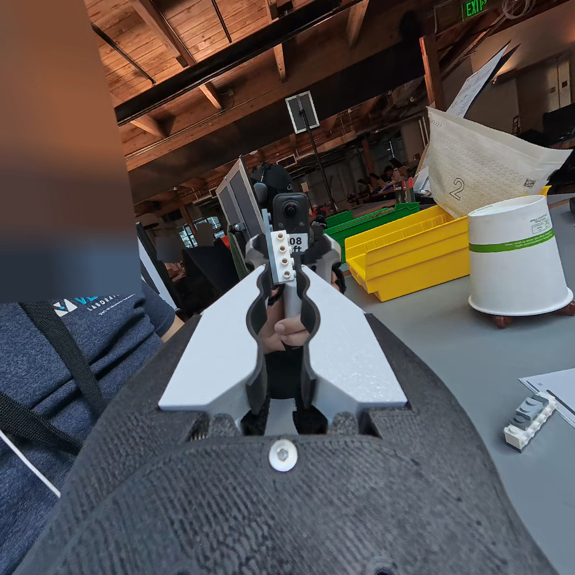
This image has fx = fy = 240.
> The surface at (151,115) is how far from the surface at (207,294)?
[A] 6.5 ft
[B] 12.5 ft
B
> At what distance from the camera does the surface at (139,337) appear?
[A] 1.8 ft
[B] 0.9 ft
B
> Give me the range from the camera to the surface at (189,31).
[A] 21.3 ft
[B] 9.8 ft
B
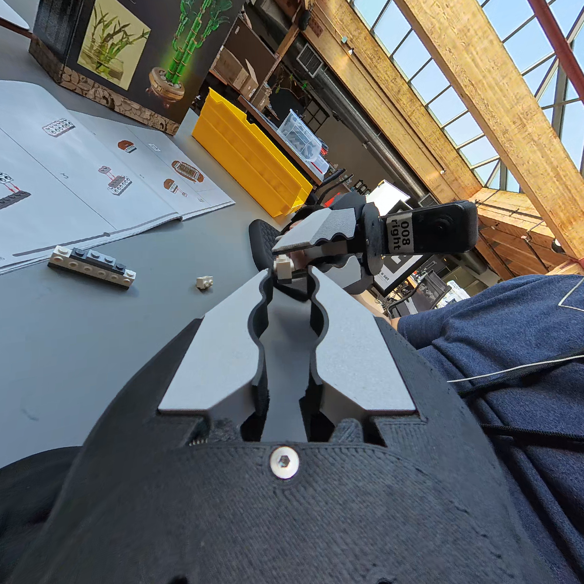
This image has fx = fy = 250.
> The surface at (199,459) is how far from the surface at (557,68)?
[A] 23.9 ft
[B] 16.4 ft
A
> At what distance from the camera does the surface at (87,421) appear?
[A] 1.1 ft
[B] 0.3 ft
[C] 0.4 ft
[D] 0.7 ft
C
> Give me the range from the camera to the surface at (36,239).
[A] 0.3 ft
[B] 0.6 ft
B
